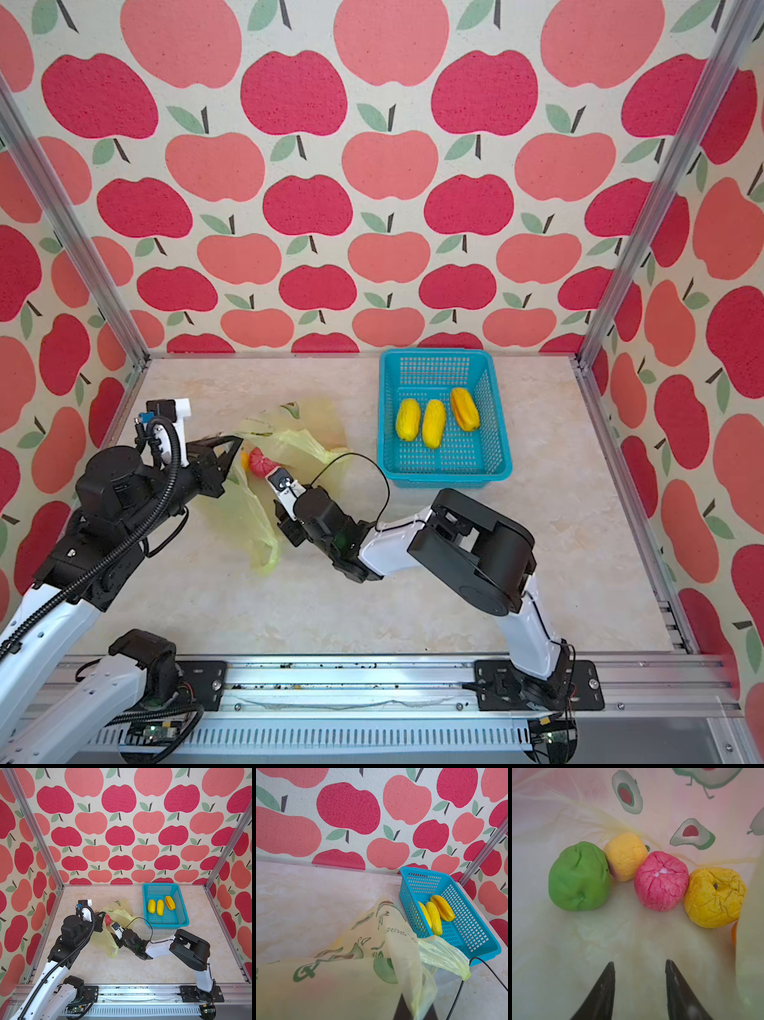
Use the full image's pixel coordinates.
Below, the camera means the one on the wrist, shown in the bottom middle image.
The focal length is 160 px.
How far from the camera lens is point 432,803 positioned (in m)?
0.551

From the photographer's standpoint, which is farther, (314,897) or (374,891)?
(374,891)

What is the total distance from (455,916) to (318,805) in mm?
566

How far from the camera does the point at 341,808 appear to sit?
504mm

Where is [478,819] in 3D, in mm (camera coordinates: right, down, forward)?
(439, -321, 636)

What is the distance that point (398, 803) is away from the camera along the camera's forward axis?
52.9 centimetres

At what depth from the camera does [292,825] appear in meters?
0.510

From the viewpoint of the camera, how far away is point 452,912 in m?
0.565

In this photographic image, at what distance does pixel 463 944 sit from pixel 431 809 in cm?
48.9

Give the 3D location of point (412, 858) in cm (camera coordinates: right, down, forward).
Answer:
(13.9, -15.1, 70.1)

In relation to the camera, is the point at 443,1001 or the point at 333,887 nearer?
the point at 443,1001

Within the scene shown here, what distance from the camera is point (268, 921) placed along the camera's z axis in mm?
406

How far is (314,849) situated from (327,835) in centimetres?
6.2

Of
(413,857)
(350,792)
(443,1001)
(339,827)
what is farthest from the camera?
(413,857)

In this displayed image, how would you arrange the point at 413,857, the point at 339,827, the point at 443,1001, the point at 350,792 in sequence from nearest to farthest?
1. the point at 443,1001
2. the point at 350,792
3. the point at 339,827
4. the point at 413,857

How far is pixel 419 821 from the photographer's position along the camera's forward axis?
0.588 m

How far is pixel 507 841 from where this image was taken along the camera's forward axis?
66.5 cm

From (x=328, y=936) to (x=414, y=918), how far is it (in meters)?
0.234

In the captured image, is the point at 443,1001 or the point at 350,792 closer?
the point at 443,1001

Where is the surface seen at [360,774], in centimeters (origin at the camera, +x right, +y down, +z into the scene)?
(-5.5, -31.3, 45.3)

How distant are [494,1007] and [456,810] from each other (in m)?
0.659

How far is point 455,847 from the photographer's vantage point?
720 mm

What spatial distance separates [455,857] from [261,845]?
76.0 centimetres
